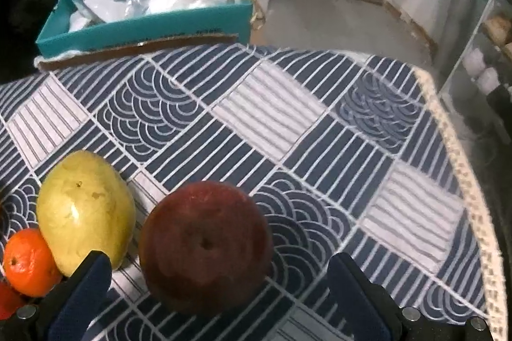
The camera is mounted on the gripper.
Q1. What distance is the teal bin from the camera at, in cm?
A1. 36.3 cm or so.

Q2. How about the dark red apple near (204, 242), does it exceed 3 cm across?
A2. Yep.

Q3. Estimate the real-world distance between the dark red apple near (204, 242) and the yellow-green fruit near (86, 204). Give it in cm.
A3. I get 6.6 cm.

